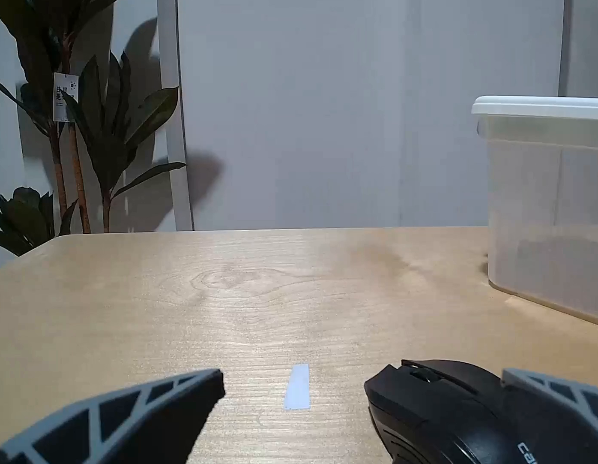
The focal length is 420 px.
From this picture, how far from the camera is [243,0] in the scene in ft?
4.679

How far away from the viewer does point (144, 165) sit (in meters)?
1.384

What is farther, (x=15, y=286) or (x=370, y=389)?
(x=15, y=286)

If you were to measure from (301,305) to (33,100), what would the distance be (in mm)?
1206

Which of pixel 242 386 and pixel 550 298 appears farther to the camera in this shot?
pixel 550 298

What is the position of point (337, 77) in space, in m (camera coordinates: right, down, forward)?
(0.126, -0.547, 1.472)

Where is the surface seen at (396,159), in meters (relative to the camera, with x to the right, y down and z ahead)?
(0.352, -0.276, 1.530)

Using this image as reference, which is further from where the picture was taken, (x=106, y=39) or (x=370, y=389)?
(x=106, y=39)

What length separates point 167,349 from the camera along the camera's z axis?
0.299 m

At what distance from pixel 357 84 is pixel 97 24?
2.792ft

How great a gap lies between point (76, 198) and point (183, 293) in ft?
3.559

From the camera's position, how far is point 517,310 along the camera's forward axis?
316mm

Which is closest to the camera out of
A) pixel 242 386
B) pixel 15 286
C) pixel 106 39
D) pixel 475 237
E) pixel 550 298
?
pixel 242 386

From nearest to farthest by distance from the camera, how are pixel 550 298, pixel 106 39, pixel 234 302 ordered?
pixel 550 298 < pixel 234 302 < pixel 106 39

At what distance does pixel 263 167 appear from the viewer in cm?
156.6

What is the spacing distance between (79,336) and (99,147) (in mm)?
987

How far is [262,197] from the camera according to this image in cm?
159.2

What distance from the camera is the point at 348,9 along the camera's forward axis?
141.4 centimetres

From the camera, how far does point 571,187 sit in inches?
10.63

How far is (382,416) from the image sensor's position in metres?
0.185

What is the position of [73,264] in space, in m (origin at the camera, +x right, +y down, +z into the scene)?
(-0.259, 0.036, 0.489)

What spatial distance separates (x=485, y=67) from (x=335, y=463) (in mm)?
1406

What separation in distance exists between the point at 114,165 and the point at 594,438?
1313 millimetres
